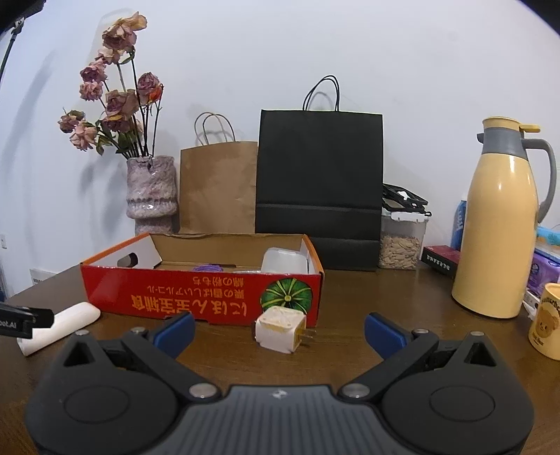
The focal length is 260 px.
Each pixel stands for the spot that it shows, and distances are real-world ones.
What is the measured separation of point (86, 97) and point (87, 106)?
274mm

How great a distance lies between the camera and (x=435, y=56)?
18.37 inches

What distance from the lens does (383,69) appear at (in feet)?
1.663

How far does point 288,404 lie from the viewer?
5.1 cm

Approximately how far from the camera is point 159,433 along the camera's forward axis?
3.9cm

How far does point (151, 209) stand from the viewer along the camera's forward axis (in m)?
0.549

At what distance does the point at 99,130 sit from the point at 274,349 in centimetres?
62.9

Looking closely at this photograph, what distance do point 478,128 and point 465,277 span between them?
48.8cm

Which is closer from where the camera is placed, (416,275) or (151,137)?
(416,275)

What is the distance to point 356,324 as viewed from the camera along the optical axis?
1.036ft

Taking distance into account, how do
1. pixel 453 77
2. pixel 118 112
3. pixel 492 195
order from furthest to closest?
pixel 453 77
pixel 118 112
pixel 492 195

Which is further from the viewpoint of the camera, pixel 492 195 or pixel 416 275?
pixel 416 275

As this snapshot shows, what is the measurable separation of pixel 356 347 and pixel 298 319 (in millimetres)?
74

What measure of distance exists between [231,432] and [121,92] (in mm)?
614

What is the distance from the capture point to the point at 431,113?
0.521 m

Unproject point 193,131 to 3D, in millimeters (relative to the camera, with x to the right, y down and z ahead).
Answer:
(-232, -322, 610)

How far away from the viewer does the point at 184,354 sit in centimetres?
24.6

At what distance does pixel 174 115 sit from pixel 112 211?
1.179ft

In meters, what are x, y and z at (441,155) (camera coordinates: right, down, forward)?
(0.414, -0.253, 0.547)

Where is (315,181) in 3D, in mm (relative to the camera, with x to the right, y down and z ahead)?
(69, -142, 500)

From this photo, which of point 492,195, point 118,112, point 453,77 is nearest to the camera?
point 492,195

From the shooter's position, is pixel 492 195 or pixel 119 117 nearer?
pixel 492 195

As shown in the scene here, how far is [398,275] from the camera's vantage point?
0.494 metres
